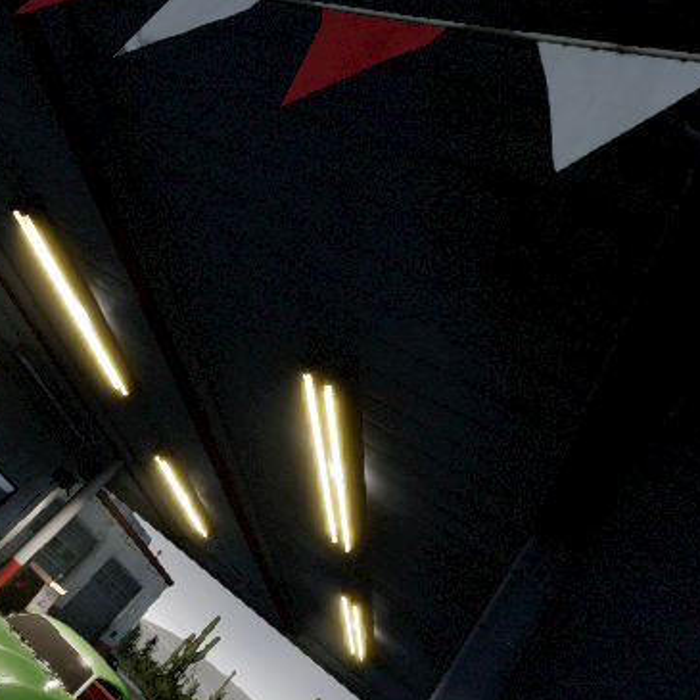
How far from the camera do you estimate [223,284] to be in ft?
14.9

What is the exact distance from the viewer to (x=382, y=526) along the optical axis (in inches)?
229

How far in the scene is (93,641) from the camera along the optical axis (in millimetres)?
21828

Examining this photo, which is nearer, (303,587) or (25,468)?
(303,587)

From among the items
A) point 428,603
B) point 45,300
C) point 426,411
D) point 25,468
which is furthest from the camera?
point 25,468

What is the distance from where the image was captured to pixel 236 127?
326cm

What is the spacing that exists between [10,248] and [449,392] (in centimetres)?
617

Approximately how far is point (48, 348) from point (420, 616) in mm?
6407

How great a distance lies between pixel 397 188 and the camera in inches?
114

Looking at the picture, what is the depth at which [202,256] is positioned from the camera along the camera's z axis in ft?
14.5

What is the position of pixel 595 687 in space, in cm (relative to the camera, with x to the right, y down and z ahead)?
(204, 285, 530)

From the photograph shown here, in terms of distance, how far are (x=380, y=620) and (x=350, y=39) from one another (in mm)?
8084

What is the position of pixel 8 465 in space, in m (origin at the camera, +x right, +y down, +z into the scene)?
(-8.24, 2.76, 13.81)

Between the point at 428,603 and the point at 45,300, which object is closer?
the point at 428,603

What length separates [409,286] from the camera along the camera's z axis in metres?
3.30

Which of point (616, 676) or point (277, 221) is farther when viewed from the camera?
point (616, 676)

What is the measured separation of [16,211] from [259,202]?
344cm

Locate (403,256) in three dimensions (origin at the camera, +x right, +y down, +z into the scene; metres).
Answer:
(0.25, -0.47, 3.17)

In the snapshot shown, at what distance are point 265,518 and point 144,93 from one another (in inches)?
243

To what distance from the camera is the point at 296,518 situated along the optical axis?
7443 millimetres

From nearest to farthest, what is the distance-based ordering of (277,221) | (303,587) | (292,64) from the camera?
(292,64) → (277,221) → (303,587)

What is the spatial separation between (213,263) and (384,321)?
1.49m

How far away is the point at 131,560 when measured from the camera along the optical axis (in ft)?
70.6
